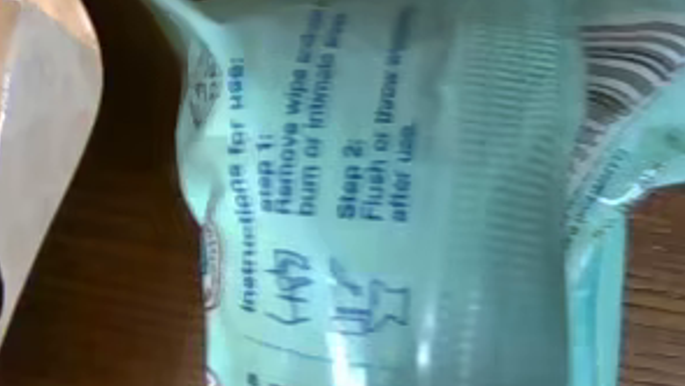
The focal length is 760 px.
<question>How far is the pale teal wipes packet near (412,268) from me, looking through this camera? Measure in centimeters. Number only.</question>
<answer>6.7</answer>
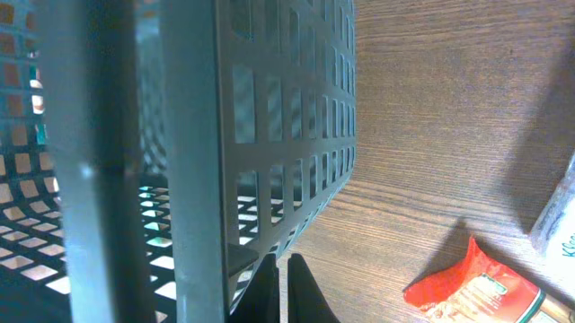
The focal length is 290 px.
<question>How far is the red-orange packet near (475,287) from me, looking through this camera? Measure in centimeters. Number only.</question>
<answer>24.8</answer>
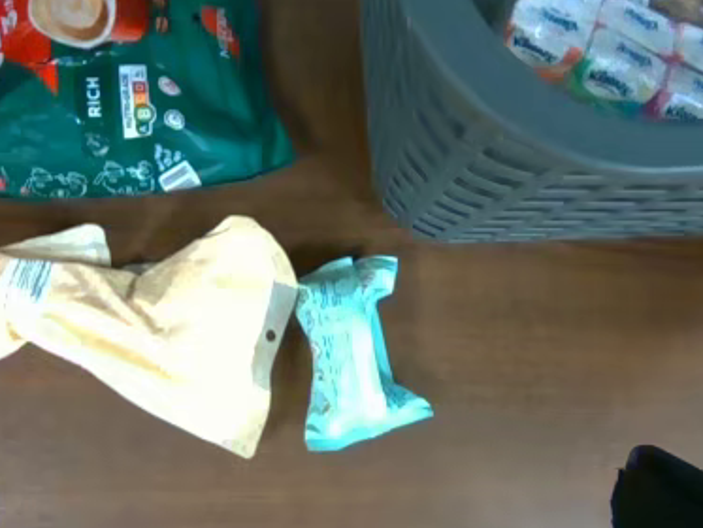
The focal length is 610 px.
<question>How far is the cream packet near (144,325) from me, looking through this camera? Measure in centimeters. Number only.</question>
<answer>37.6</answer>
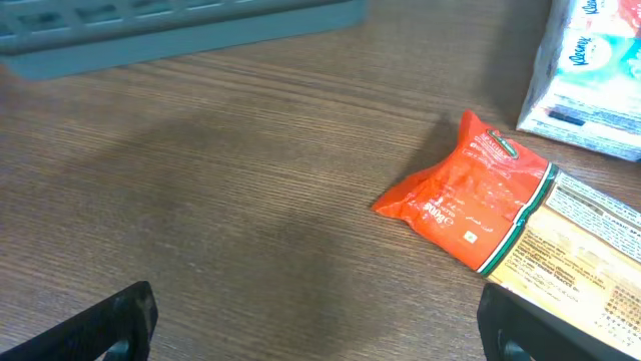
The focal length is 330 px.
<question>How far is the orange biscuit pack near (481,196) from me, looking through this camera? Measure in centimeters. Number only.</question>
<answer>17.5</answer>
